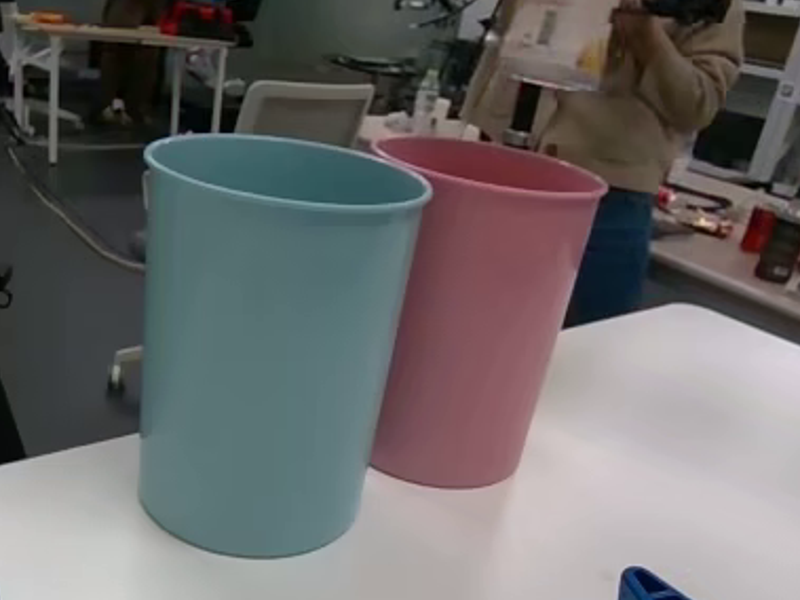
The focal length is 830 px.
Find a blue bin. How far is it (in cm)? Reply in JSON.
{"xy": [273, 307], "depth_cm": 39.0}
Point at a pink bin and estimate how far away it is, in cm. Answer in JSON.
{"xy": [499, 256], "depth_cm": 48.4}
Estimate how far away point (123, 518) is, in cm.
48.0
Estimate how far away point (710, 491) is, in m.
0.624
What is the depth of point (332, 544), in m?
0.490
